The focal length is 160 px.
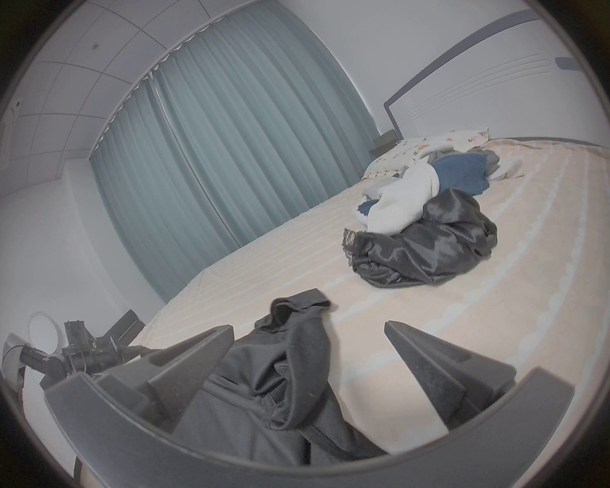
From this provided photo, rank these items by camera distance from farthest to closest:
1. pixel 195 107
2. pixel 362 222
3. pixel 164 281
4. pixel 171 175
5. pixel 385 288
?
pixel 164 281, pixel 171 175, pixel 195 107, pixel 362 222, pixel 385 288

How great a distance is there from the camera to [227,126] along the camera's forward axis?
4.018 ft

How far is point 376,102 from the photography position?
100.8 cm

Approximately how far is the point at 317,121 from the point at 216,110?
37.95 inches

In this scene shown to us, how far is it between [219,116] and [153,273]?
2086mm

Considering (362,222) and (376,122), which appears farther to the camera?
(376,122)

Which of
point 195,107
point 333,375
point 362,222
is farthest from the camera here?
point 195,107

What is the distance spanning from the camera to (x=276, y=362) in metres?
0.148

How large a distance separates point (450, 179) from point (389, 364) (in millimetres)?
318

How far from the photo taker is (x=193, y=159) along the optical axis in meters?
1.308

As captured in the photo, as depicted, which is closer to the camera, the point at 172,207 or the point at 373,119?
the point at 373,119

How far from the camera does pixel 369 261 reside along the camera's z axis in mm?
230

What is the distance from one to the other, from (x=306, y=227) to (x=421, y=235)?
0.568 metres

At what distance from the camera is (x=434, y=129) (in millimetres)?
656

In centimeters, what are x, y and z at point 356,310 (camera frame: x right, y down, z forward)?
(6.8, 8.6, 19.9)

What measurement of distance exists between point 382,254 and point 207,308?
0.524 m

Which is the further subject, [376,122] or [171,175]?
[171,175]

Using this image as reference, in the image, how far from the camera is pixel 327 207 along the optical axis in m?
0.894

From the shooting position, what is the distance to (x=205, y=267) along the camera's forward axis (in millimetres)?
1709

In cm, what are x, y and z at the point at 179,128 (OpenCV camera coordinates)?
(-125.5, -116.5, 118.2)

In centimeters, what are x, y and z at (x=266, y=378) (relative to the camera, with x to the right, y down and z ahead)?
(-4.1, 14.4, 14.4)

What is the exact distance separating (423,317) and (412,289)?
4.3 cm

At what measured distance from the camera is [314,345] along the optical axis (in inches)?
5.79
